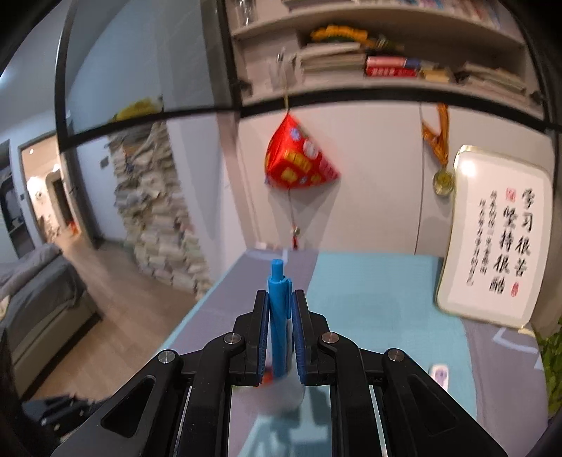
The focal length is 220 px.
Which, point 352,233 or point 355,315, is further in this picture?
point 352,233

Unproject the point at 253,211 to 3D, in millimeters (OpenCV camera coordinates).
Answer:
(-85, -95, 713)

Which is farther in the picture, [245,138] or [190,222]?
[190,222]

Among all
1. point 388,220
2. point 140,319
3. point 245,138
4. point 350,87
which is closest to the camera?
point 350,87

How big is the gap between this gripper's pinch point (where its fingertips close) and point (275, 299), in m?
0.012

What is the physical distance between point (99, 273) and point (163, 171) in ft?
5.388

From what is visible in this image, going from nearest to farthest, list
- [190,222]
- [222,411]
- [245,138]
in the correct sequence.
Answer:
[222,411]
[245,138]
[190,222]

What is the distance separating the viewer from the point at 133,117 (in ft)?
0.971

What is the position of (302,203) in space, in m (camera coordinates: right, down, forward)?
(0.069, -0.107, 0.629)

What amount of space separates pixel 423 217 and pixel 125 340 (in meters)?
1.434

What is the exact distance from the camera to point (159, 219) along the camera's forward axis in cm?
102.7

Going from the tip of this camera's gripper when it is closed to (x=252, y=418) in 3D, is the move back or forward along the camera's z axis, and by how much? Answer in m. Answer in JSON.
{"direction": "forward", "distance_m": 0.043}

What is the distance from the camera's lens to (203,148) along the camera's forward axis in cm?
59.1

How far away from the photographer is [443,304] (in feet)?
0.777

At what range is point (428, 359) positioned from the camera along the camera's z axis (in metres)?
0.186

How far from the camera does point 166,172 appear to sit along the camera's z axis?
32.56 inches

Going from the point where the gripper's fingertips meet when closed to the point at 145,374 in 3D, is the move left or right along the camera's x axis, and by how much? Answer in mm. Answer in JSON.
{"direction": "left", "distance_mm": 46}

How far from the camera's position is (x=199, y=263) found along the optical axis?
1.028 metres

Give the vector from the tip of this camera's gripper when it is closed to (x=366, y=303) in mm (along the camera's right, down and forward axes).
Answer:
(129, 58, 166)

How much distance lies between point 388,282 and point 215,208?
1.857 feet

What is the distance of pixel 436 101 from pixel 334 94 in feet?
0.894

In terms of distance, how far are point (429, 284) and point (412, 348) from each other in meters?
0.134

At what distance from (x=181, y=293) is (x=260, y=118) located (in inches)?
42.74

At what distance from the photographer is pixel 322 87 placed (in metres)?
0.454

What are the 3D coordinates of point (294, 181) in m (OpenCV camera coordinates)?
(0.034, -0.135, 0.481)

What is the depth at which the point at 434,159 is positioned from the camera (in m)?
0.414

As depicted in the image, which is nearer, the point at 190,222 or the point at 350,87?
the point at 350,87
